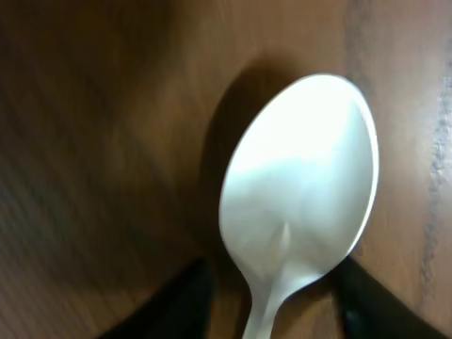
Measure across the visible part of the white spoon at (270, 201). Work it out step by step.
Actual size ≈ 3.9 cm
Edge pixels: (221, 187), (363, 228)
Size in pixels = √((363 − 221)² + (228 − 187)²) = 148 px
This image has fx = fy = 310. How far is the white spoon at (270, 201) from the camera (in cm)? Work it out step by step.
Distance from the camera = focal length × actual size / size in pixels = 310 × 3.9 / 148 = 8.2 cm
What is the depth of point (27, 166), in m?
0.090
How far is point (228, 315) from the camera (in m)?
0.103
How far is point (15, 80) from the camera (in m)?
0.082
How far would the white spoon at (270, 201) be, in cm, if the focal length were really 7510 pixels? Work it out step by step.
Distance from the camera = focal length × actual size / size in pixels = 7510 × 3.9 / 148 = 197.9 cm
